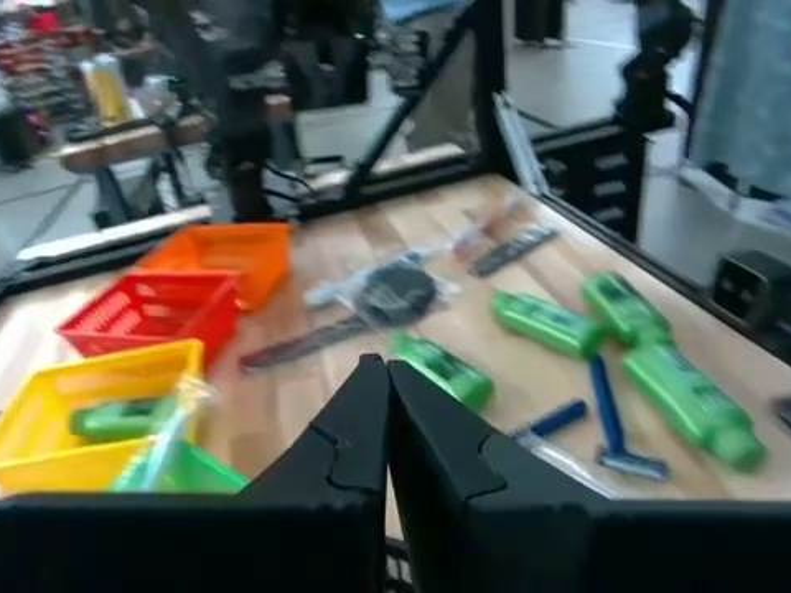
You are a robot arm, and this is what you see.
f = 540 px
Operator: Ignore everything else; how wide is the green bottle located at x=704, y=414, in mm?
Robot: 38 millimeters.
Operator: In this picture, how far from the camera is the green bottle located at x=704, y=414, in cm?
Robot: 32.7 centimeters.
